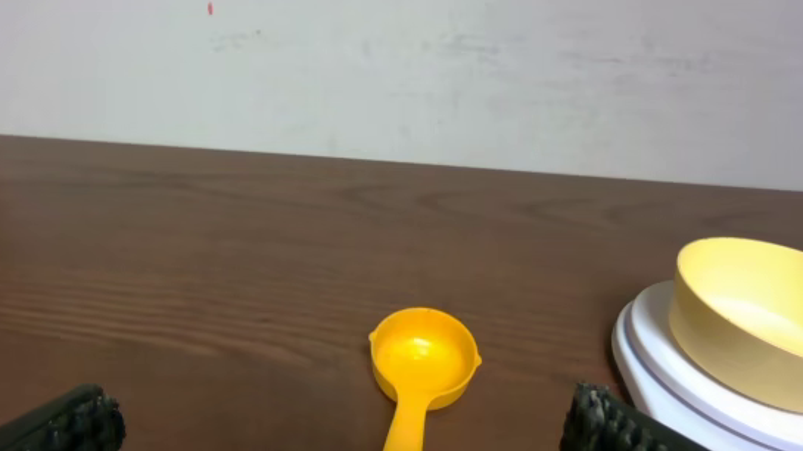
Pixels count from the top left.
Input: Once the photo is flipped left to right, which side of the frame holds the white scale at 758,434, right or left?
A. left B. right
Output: A
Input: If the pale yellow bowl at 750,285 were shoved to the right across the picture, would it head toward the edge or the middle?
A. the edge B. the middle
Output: A
